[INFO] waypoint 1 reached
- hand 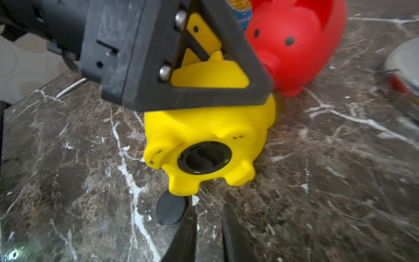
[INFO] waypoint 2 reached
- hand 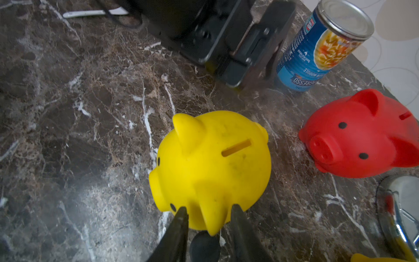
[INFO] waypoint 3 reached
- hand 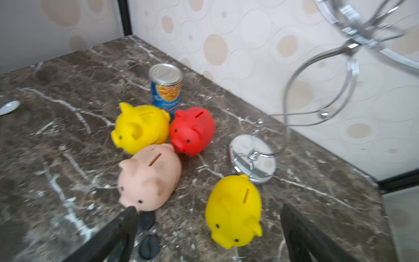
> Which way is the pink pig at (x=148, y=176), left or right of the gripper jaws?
Left.
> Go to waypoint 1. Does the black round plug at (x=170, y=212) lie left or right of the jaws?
Left.
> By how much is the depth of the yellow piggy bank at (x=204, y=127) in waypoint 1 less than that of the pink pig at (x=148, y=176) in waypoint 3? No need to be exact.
141 millimetres.
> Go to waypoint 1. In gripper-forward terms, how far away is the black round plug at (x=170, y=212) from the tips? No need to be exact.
38 millimetres.
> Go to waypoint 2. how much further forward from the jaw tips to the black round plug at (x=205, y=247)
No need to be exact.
30 millimetres.
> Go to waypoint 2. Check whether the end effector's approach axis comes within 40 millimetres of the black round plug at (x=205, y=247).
No.
